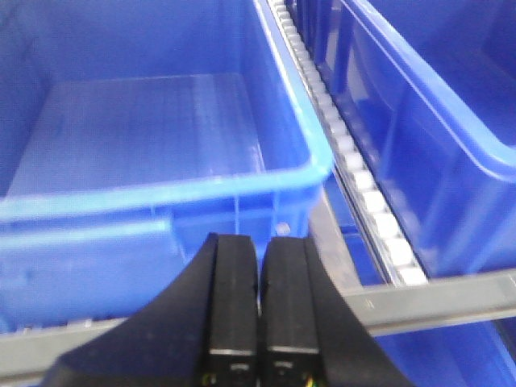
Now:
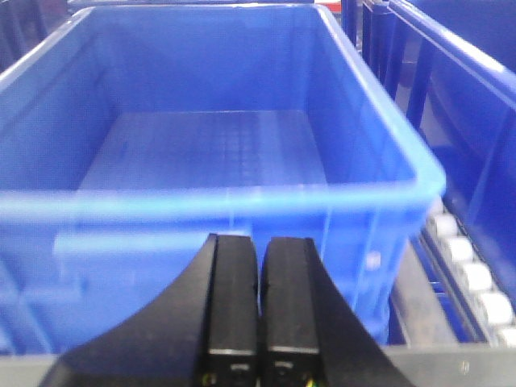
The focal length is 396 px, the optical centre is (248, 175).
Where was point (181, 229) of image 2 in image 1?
[107, 221]
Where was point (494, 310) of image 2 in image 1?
[398, 253]
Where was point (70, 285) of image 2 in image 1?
[15, 275]
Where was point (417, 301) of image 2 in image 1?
[330, 252]
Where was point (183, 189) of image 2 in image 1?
[124, 162]
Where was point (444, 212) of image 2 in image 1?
[364, 168]
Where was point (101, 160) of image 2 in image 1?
[38, 136]
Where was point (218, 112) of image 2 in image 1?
[155, 79]
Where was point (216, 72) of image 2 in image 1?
[149, 38]
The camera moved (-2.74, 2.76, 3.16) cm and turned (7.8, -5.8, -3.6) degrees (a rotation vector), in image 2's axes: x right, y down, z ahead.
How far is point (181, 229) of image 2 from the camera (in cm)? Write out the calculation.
Same point in image 1: (107, 221)
Lens distortion: small
Without the rotation = (107, 221) rotated by (-7.8, 5.8, 3.6) degrees = (144, 267)
Shift in y = 267 − 229 = 38 px
Pixels from centre = 267 − 175 = 92 px
Depth = (focal length × move down − pixels from centre × move ahead) / shift = (396 × 2.76 − 92 × 3.16) / 38 = (1092.96 − 290.72) / 38 = 802.24 / 38 = 21.1 cm
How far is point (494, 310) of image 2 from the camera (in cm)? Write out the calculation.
Same point in image 1: (398, 253)
Lens distortion: small
Without the rotation = (398, 253) rotated by (-7.8, 5.8, 3.6) degrees = (446, 328)
Shift in x = 446 − 494 = -48 px
Pixels from centre = 446 − 248 = 198 px
Depth = (focal length × move right − pixels from centre × move ahead) / shift = (396 × (-2.74) − 198 × 3.16) / (-48) = (-1085.04 − 625.68) / (-48) = -1710.72 / (-48) = 35.6 cm
